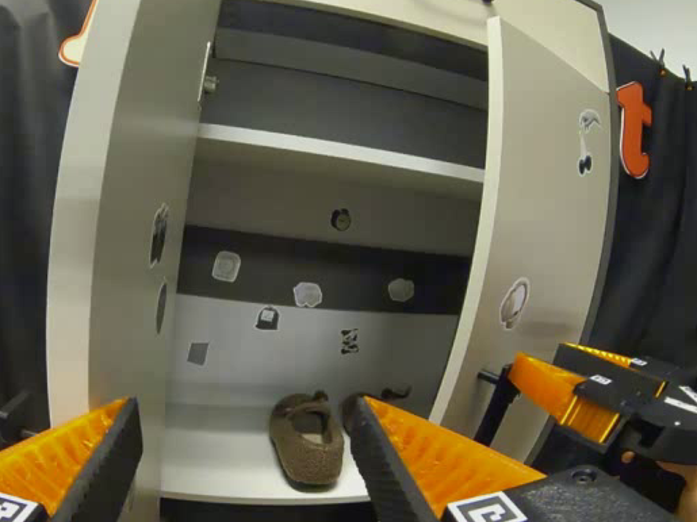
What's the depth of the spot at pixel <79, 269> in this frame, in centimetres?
It's roughly 10.9 cm from the lens.

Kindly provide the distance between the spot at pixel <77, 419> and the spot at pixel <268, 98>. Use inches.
22.7 in

